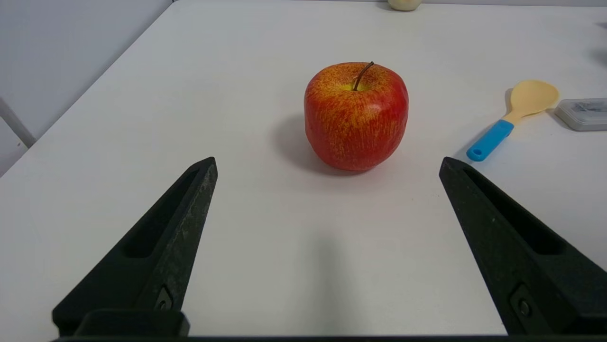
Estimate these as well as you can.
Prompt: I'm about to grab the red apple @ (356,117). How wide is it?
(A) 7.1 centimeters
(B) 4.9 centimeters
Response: (A)

